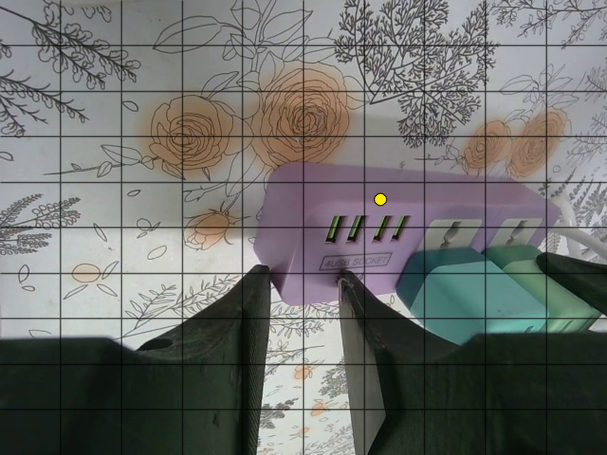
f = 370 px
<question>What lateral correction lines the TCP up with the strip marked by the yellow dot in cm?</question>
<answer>3 centimeters right.</answer>
